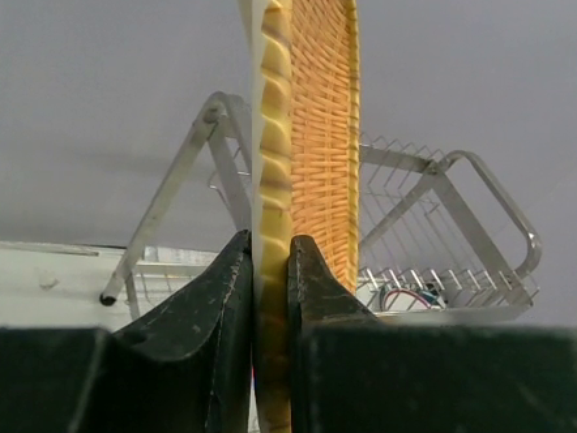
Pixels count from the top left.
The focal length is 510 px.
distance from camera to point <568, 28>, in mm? 736
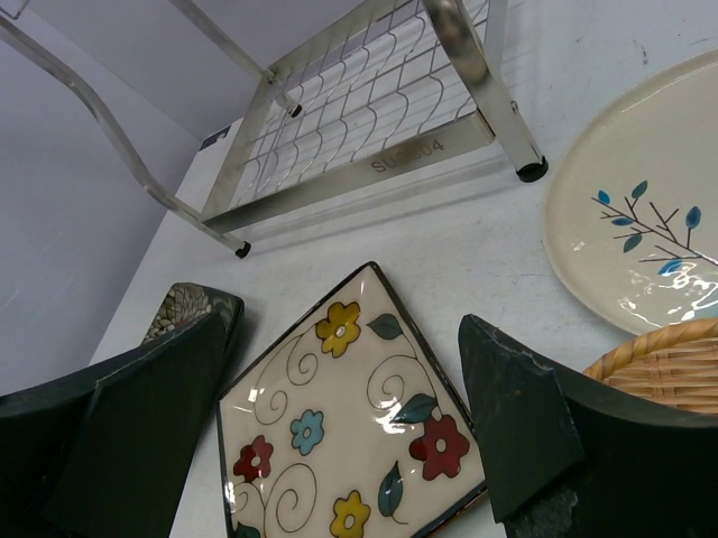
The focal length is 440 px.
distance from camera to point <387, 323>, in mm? 342
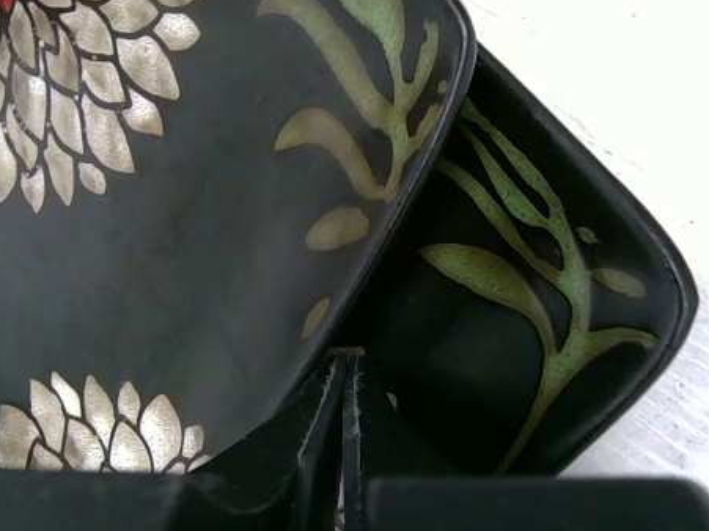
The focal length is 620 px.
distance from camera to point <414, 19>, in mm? 131
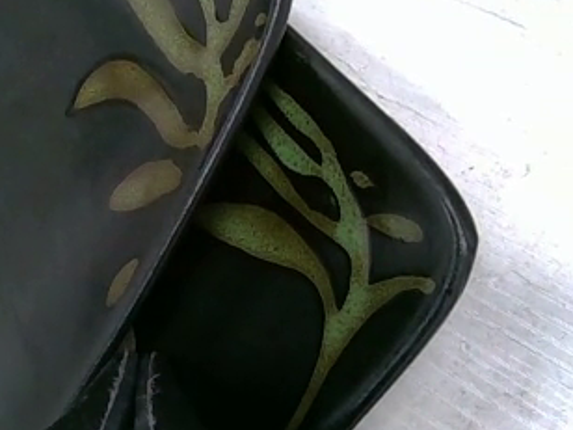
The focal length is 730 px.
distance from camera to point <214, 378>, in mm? 141
